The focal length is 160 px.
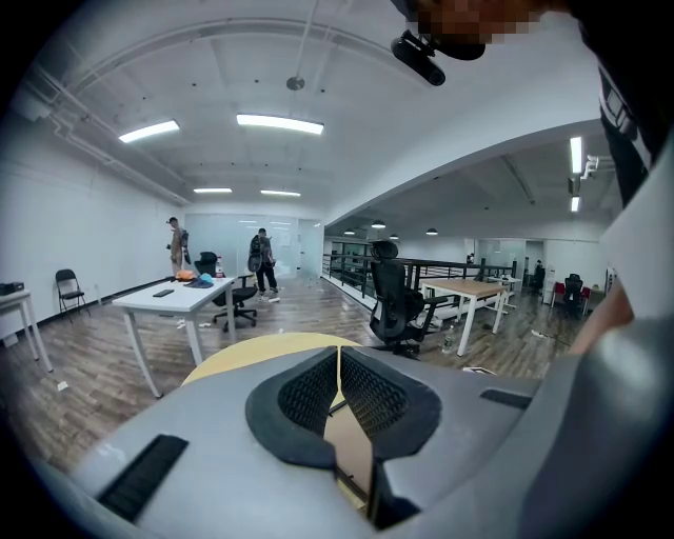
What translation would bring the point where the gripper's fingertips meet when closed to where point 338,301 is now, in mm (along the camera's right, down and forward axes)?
(-15, 656, 3290)

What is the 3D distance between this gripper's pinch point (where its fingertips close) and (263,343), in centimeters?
57.4

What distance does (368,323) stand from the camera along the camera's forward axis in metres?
2.362

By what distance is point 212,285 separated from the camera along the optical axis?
1076 millimetres

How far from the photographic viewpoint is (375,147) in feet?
8.874

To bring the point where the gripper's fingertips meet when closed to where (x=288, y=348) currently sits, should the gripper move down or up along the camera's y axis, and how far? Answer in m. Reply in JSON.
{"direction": "down", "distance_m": 0.239}

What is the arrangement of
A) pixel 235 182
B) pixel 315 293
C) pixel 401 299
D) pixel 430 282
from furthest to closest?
pixel 235 182
pixel 315 293
pixel 430 282
pixel 401 299

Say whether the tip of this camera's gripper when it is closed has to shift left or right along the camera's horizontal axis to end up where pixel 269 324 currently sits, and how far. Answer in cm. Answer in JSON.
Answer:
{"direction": "left", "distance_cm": 100.9}

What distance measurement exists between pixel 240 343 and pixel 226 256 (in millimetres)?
5687

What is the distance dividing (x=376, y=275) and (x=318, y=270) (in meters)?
4.750

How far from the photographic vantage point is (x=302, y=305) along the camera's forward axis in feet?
9.896

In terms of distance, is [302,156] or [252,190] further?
[252,190]

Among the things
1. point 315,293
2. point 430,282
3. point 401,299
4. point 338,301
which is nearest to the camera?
point 401,299

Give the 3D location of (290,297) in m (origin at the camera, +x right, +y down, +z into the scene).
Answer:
(-1.111, 0.651, 3.514)

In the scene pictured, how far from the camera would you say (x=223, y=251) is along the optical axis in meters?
4.854

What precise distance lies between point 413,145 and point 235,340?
11.047 ft

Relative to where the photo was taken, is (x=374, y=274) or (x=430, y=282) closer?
(x=374, y=274)

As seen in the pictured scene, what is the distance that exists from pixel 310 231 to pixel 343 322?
14.231 feet

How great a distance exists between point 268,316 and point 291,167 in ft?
14.344

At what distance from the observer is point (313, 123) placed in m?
1.698

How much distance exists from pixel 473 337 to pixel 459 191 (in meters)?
4.770

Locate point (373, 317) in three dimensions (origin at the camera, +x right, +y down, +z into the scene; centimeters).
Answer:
(32.0, 45.2, 142.7)

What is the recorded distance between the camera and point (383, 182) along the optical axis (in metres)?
2.547

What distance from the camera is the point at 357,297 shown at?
3.516 m

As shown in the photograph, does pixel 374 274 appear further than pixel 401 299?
Yes

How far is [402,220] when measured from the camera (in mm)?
5829

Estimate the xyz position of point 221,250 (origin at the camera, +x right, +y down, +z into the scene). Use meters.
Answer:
(-4.092, -0.662, 4.822)
